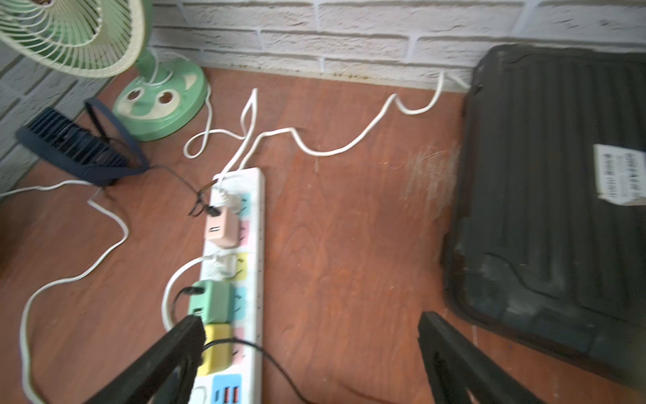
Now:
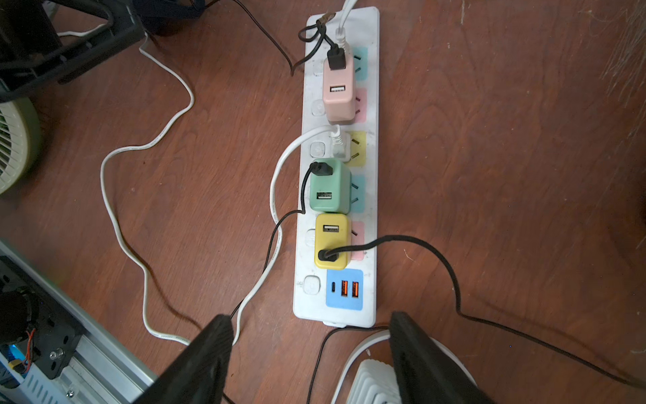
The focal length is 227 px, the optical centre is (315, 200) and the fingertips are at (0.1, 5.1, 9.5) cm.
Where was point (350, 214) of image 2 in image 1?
[233, 322]
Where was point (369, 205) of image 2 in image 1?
[248, 312]
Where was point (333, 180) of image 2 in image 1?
[204, 298]
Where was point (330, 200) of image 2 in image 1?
[202, 314]
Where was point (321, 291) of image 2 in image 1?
[206, 401]
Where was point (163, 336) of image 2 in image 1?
out of view
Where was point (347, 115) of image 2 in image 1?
[228, 244]
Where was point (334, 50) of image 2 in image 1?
[207, 208]
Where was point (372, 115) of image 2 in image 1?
[252, 240]
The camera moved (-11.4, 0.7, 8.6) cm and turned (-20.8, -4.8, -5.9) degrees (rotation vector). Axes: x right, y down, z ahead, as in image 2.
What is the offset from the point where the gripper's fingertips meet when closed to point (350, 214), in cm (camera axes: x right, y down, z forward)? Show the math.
In image 1: (233, 322)
Lens distortion: small
With the camera's turn undone = (233, 322) rotated by (20.8, 4.8, 5.9) degrees = (255, 221)
Parallax in x = 255 − 350 = -95 px
Pixels from centre = 255 − 315 = -60 px
Depth = (focal length × move right − pixels from centre × move ahead) / parallax = (227 × (-11.4) − (-60) × 8.6) / (-95) = (-2587.8 − (-516)) / (-95) = -2071.8 / (-95) = 21.8 cm
Right of the camera ≈ 3.3 cm
Down from the camera ≈ 1.2 cm
From the fingertips = (right, down, depth) − fingertips = (3.3, 1.2, 21.8) − (0.1, 5.1, 9.5) = (3.2, -3.9, 12.3) cm
Between the fingers? no
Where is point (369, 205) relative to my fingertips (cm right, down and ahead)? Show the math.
In image 1: (248, 312)
Lens distortion: small
With the camera's turn undone = (248, 312) rotated by (20.8, 4.8, 5.9) degrees = (268, 215)
Parallax in x = 268 − 369 = -101 px
Pixels from centre = 268 − 315 = -47 px
Depth = (focal length × move right − pixels from centre × move ahead) / parallax = (227 × (-11.4) − (-47) × 8.6) / (-101) = (-2587.8 − (-404.2)) / (-101) = -2183.6 / (-101) = 21.6 cm
Right of the camera = (x − centre x) × depth / focal length = (369 − 315) × 21.6 / 227 = 5.1 cm
Down from the camera = (y − centre y) × depth / focal length = (205 − 200) × 21.6 / 227 = 0.5 cm
From the fingertips = (right, down, depth) − fingertips = (5.1, 0.5, 21.6) − (0.1, 5.1, 9.5) = (5.0, -4.6, 12.1) cm
Between the fingers? no
